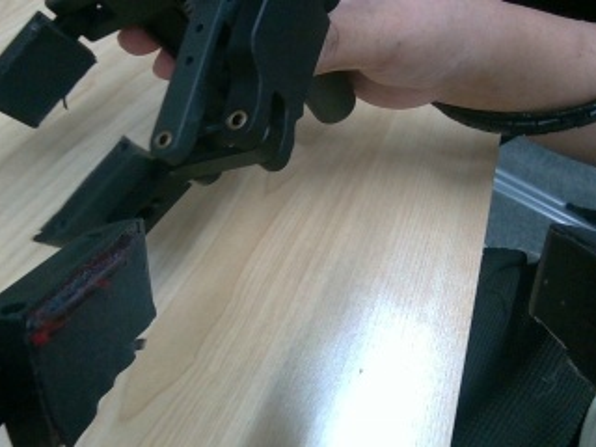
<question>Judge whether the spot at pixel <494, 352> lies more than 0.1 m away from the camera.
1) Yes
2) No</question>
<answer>1</answer>
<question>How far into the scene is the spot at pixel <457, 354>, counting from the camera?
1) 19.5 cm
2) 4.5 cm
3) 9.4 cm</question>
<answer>1</answer>
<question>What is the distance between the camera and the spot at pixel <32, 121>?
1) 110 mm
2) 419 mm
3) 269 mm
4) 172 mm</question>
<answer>4</answer>
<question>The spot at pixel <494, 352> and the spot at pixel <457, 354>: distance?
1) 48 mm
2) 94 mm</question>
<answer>1</answer>
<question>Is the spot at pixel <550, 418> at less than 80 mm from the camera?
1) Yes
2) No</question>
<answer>2</answer>
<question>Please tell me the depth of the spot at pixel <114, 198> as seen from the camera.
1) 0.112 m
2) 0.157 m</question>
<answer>1</answer>
